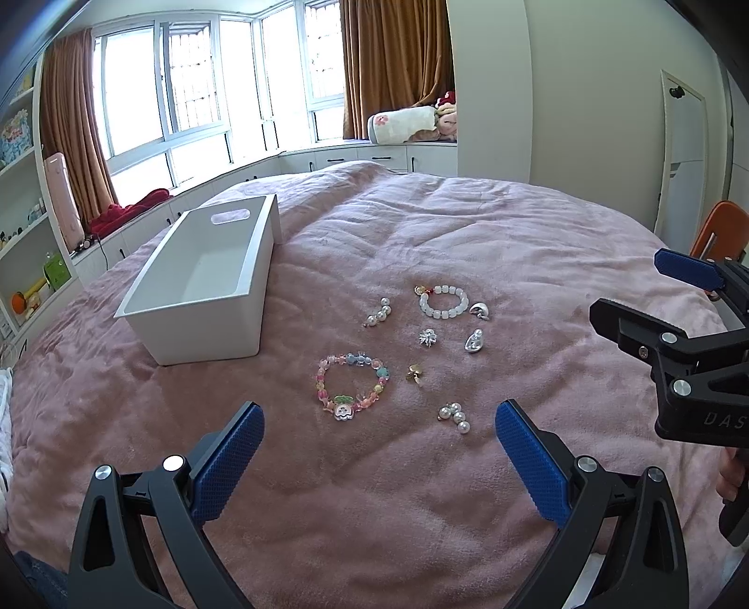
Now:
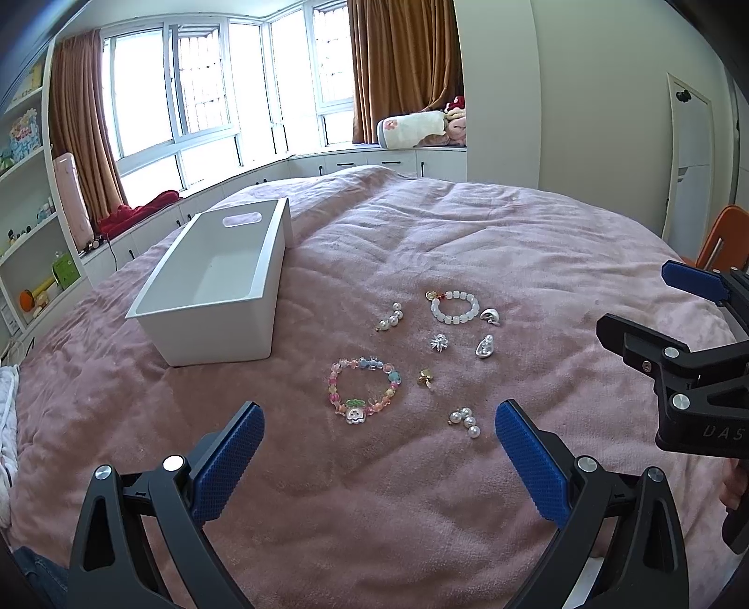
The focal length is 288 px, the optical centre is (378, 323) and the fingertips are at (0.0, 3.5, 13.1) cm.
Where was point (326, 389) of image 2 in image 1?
[314, 385]
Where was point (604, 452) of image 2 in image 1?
[597, 447]
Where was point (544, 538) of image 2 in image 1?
[537, 535]
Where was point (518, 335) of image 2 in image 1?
[508, 329]
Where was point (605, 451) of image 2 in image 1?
[598, 446]
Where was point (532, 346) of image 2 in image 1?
[522, 340]
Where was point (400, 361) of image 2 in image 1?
[389, 357]
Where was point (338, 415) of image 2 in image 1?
[326, 411]
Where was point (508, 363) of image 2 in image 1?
[498, 358]
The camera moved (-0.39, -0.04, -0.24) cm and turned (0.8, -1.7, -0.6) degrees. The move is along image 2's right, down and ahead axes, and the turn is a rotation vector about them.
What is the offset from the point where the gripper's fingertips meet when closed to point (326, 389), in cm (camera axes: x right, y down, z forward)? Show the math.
In image 1: (314, 385)
Lens distortion: small
With the camera's turn undone = (314, 385) rotated by (-0.8, 1.7, 0.6) degrees = (322, 388)
Shift in x = 322 - 326 = -4 px, too small to triangulate
Depth by eye ~ 28.8 cm
Right of the camera ~ -5.3 cm
Down from the camera ~ 6.8 cm
Offset = (right, down, depth) - fingertips = (-5.3, 6.8, 28.8) - (0.0, 3.5, 13.1) = (-5.3, 3.3, 15.7) cm
Between the fingers? no
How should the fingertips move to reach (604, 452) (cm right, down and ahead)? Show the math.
In image 1: (597, 447)
Lens distortion: too large to triangulate
Depth by eye ~ 18.8 cm
Right of the camera ~ 21.4 cm
Down from the camera ~ 12.2 cm
Offset = (right, down, depth) - fingertips = (21.4, 12.2, 18.8) - (0.0, 3.5, 13.1) = (21.4, 8.7, 5.7) cm
Between the fingers? no
